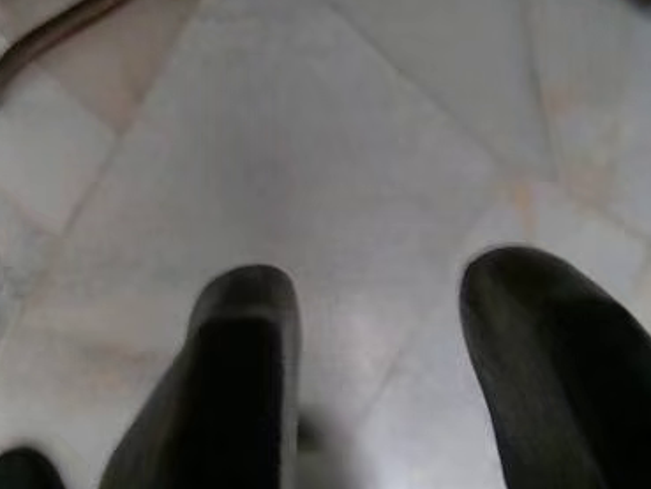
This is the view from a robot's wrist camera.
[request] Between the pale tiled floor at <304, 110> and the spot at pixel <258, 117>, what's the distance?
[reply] around 4.3 centimetres
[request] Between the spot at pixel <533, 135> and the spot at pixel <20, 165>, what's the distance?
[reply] around 47.5 centimetres
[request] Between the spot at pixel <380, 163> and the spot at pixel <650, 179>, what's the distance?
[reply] around 24.5 centimetres
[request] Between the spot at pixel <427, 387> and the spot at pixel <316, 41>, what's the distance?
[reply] around 33.2 centimetres
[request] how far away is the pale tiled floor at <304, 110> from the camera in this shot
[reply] around 65.5 centimetres
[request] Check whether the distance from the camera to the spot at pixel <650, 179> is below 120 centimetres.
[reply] yep
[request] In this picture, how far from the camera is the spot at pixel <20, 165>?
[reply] around 65.0 centimetres
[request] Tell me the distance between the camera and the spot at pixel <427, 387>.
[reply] around 63.8 centimetres
